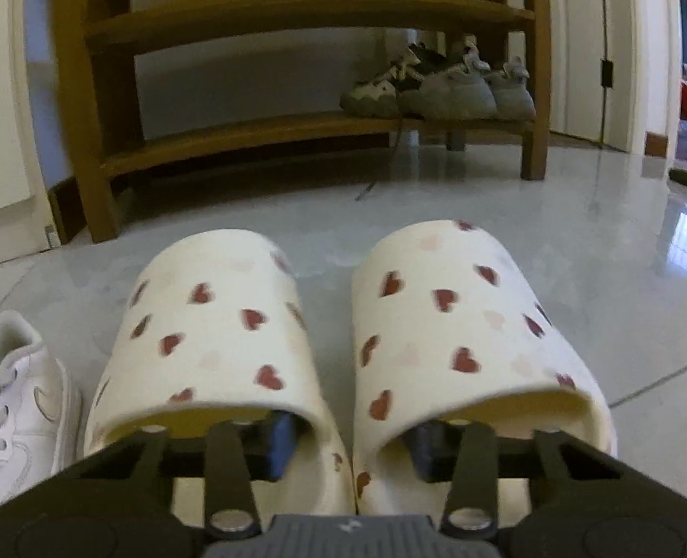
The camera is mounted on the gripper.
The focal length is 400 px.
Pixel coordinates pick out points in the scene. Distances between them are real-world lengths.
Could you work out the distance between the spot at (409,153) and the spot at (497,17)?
Best guess: 0.343 meters.
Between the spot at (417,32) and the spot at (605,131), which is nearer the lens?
It looks like the spot at (417,32) is nearer.
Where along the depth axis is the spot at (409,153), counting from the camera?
Maybe 0.789 meters.
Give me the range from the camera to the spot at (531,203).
The spot at (531,203) sits about 0.501 meters away.
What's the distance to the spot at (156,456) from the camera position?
0.070 meters.
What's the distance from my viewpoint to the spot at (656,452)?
0.148 meters or so.
